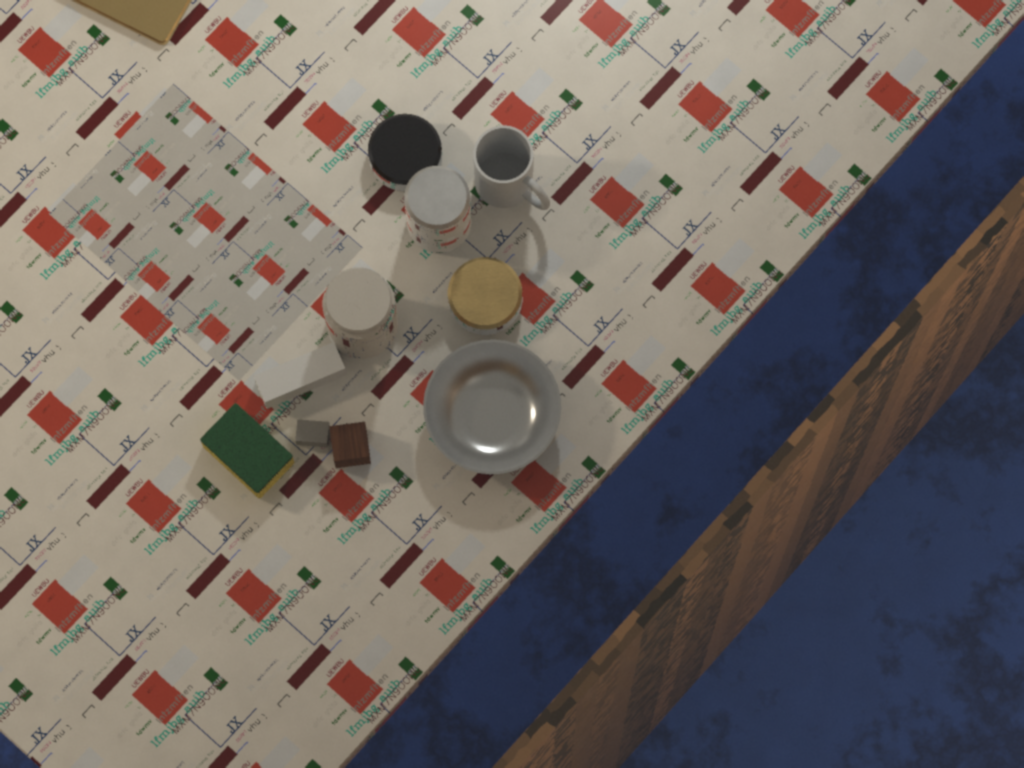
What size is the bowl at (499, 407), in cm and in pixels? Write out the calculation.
Real size ≈ 15.4 cm
Opposite edges: (423, 407), (560, 407)
Size in pixels = 560 − 423 = 137 px
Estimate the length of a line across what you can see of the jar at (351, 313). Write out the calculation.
Real size ≈ 7.9 cm
Opposite edges: (325, 318), (395, 307)
Size in pixels = √((395 − 325)² + (318 − 307)²) = 71 px
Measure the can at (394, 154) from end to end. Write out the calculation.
Real size ≈ 8.5 cm
Opposite edges: (372, 170), (433, 128)
Size in pixels = √((433 − 372)² + (170 − 128)²) = 74 px
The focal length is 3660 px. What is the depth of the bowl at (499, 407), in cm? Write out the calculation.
Depth = focal length × real size / size in pixels = 3660 × 15.4 / 137 = 411.4 cm
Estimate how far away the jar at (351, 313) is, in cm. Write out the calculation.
Depth = focal length × real size / size in pixels = 3660 × 7.9 / 71 = 407.2 cm
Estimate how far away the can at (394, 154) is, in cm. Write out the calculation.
Depth = focal length × real size / size in pixels = 3660 × 8.5 / 74 = 420.4 cm
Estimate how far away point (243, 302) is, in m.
4.191
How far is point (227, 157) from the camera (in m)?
4.231
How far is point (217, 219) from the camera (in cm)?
421.4
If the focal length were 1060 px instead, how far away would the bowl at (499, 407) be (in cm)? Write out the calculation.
Depth = focal length × real size / size in pixels = 1060 × 15.4 / 137 = 119.2 cm
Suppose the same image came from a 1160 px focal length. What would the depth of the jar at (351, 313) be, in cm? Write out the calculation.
Depth = focal length × real size / size in pixels = 1160 × 7.9 / 71 = 129.1 cm
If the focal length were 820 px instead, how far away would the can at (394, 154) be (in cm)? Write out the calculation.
Depth = focal length × real size / size in pixels = 820 × 8.5 / 74 = 94.2 cm
